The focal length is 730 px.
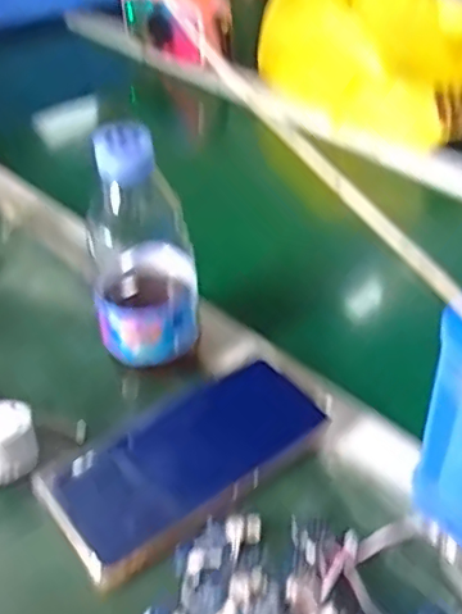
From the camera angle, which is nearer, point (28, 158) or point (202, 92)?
point (202, 92)

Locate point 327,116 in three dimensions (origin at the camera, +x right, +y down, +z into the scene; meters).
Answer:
(0.103, -0.203, 0.771)

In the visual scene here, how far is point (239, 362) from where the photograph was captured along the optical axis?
484 millimetres

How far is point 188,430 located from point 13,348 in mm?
131

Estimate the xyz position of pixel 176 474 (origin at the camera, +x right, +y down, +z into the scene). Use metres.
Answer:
(-0.035, 0.107, 0.468)

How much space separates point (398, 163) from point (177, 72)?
32.9 centimetres

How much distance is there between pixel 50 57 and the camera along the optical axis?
1.105 meters

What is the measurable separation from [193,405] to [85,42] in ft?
2.768

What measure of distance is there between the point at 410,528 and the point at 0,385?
268mm

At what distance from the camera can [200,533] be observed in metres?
0.388

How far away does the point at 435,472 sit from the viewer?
1.275 feet

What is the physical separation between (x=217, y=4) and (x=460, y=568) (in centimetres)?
73.0

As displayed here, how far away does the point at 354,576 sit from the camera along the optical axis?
365 millimetres

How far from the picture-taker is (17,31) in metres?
1.020

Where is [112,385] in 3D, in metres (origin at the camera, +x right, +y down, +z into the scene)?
(-0.077, 0.050, 0.473)

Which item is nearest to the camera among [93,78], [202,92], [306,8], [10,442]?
[10,442]

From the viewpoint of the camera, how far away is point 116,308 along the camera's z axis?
0.443 m

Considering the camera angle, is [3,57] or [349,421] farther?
[3,57]

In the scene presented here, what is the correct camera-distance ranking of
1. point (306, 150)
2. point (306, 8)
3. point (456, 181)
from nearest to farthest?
point (306, 150)
point (456, 181)
point (306, 8)

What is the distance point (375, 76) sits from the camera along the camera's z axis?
72.9cm

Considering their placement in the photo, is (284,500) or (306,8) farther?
(306,8)

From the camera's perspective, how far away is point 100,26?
3.742 feet
